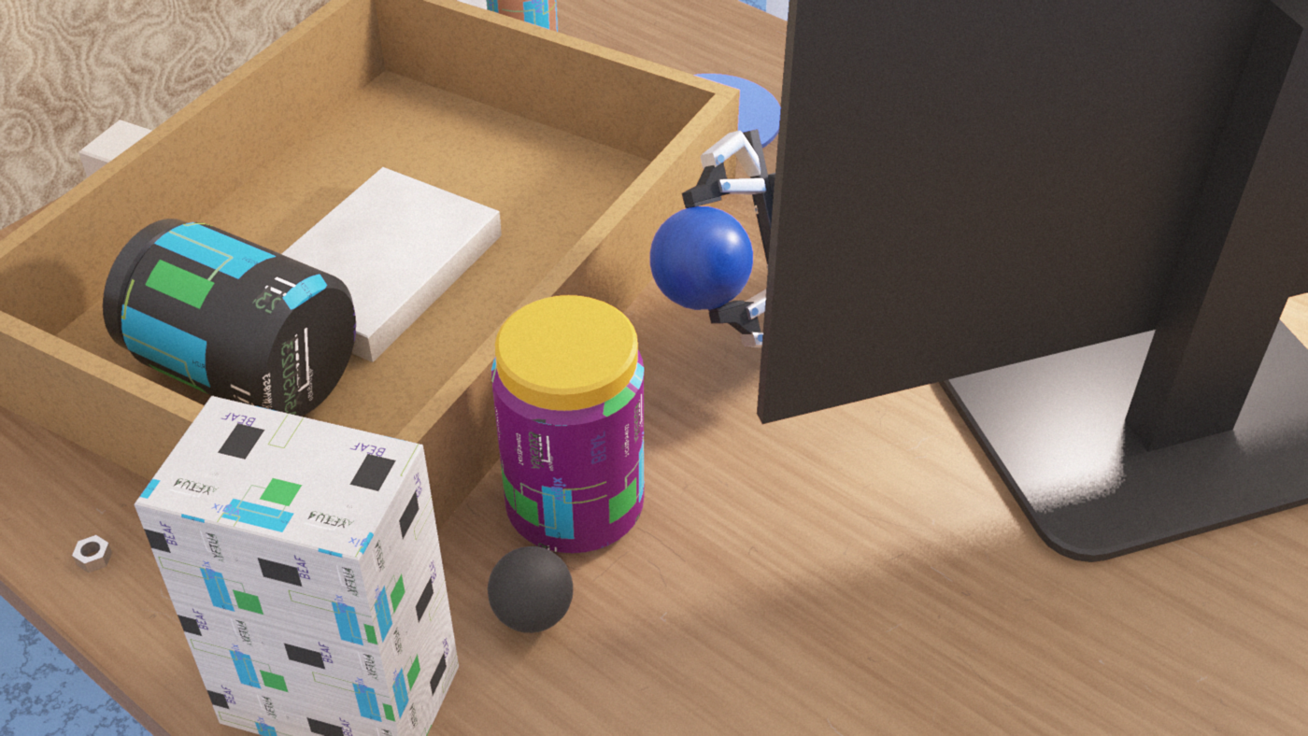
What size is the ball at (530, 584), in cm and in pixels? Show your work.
Real size ≈ 4.2 cm
Endpoints: (530, 546), (530, 632)
Size in pixels = 632 - 546 = 86 px
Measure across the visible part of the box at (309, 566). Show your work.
Real size ≈ 11.5 cm
Endpoints: (168, 590), (438, 546)
Size in pixels = sqrt((438 - 168)^2 + (590 - 546)^2) = 274 px
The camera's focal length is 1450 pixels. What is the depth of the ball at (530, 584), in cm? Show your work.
Depth = focal length * real size / size in pixels = 1450 * 4.2 / 86 = 70.8 cm
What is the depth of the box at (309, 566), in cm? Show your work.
Depth = focal length * real size / size in pixels = 1450 * 11.5 / 274 = 60.9 cm
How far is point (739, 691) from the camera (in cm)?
70.6
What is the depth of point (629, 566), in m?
0.760
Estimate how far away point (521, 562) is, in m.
0.708
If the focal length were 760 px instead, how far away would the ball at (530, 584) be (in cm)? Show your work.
Depth = focal length * real size / size in pixels = 760 * 4.2 / 86 = 37.1 cm
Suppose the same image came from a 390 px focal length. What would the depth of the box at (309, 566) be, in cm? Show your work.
Depth = focal length * real size / size in pixels = 390 * 11.5 / 274 = 16.4 cm
